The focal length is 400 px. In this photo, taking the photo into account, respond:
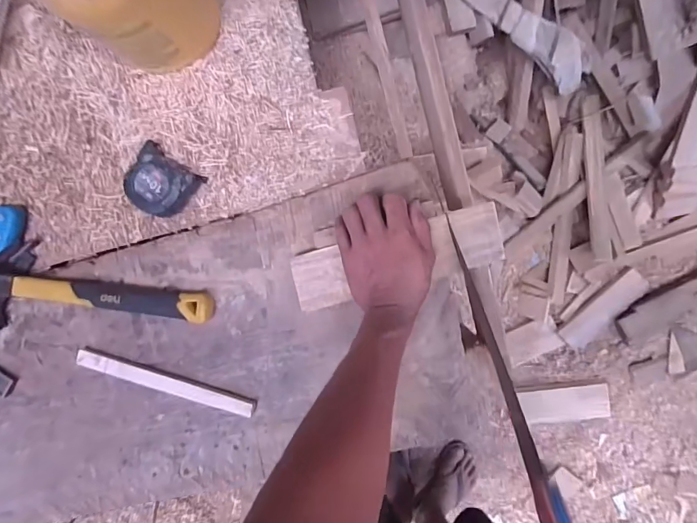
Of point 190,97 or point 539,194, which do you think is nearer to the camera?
point 190,97

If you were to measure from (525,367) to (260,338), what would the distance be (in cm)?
88.8

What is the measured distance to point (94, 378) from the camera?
56.3 centimetres

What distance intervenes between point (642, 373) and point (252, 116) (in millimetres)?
1195

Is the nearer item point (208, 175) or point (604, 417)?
point (208, 175)

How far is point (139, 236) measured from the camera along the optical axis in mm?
577

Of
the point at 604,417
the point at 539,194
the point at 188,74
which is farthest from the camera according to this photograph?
the point at 604,417

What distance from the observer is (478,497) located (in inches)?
47.76

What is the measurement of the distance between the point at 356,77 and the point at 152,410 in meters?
0.768

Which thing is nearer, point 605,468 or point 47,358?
point 47,358

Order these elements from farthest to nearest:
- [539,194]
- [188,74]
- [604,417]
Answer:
[604,417] > [539,194] > [188,74]

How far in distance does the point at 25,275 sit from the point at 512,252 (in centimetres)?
100.7

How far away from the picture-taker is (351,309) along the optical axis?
53.5 cm

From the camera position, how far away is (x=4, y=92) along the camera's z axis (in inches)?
22.17

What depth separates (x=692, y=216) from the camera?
1025 millimetres

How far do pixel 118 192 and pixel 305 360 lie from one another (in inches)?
14.10

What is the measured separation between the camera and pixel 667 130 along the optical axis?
105.3cm

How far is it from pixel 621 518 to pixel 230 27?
1563 millimetres

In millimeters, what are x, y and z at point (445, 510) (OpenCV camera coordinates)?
(278, 713, 1153)

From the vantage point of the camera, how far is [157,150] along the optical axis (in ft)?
1.801

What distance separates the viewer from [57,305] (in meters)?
0.562

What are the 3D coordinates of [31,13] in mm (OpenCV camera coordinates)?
(-438, -342, 556)

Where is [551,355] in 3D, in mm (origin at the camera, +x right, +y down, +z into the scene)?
(569, 264, 1128)
